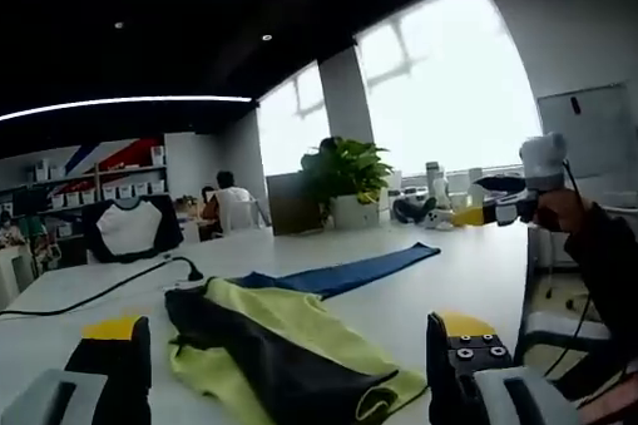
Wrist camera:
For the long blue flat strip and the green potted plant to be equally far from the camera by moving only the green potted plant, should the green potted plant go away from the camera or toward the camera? toward the camera
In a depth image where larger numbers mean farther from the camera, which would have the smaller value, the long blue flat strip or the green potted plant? the long blue flat strip
